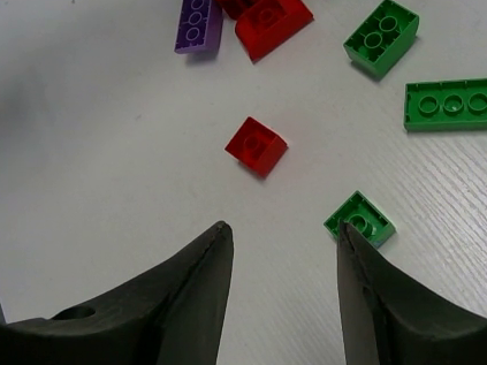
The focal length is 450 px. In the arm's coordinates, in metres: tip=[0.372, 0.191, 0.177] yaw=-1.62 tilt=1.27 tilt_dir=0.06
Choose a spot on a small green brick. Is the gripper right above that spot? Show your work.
Small green brick: pixel (383, 38)
Spot straight below the gripper: (376, 293)
Error right in the picture ≈ 0.019 m
Error up in the picture ≈ 0.177 m
Picture right, in the arm's axes = (cos(yaw), sin(yaw)) = (cos(-1.62), sin(-1.62)) = (-0.049, -0.999)
Picture up, in the arm's axes = (-sin(yaw), cos(yaw)) = (0.999, -0.049)
Move = error right × picture right + error up × picture up = 0.019 × (-0.049, -0.999) + 0.177 × (0.999, -0.049) = (0.176, -0.028) m
Target = tip + move = (0.372, 0.191) + (0.176, -0.028) = (0.548, 0.163) m
Distance to move = √(0.176² + (-0.028)²) = 0.178 m
Lined up (within 0.02 m)? 0.178 ≥ 0.02, so no
